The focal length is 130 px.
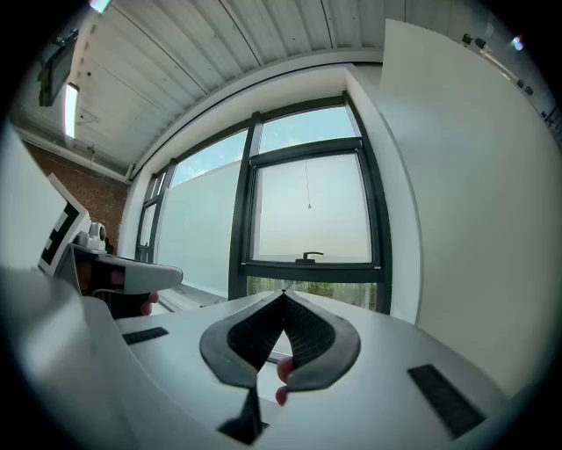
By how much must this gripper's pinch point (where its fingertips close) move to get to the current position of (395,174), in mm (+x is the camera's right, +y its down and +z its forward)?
(507, -282, 361)

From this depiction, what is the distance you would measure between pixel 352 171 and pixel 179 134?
211.0cm

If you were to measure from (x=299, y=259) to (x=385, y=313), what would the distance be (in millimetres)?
566

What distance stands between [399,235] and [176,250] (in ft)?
6.345

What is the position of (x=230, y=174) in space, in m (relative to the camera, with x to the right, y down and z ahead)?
(-0.512, -0.490, 1.173)

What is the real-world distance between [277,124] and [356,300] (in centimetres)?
164.8

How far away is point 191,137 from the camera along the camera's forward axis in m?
1.390

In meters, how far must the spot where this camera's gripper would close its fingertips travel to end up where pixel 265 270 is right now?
0.742

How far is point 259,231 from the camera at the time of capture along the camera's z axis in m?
0.955

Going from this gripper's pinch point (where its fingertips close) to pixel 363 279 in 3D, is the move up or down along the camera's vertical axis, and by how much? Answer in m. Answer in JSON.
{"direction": "down", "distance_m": 0.239}

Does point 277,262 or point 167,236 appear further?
point 167,236

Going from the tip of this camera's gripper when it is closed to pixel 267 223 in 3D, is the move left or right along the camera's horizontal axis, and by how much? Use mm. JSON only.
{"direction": "left", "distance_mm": 112}

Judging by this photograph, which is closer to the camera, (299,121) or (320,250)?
(320,250)

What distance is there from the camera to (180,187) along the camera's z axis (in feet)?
4.904

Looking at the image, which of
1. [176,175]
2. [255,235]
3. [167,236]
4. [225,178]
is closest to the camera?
[255,235]

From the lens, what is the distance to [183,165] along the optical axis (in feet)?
5.319

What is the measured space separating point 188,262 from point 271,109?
1819mm

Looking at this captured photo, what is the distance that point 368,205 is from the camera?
68.9cm

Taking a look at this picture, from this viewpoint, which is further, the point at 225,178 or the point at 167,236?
the point at 167,236

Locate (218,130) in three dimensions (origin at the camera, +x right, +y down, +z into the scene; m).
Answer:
(-0.825, -1.194, 1.353)

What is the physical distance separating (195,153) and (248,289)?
1.941m

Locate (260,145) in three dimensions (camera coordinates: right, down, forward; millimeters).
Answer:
(-228, -776, 1158)

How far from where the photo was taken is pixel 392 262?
0.550 meters

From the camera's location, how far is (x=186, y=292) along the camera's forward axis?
1155 mm

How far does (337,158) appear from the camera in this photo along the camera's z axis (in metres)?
0.880

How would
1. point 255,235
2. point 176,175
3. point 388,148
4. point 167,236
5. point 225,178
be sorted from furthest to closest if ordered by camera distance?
point 176,175, point 167,236, point 225,178, point 255,235, point 388,148

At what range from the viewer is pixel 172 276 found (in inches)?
4.44
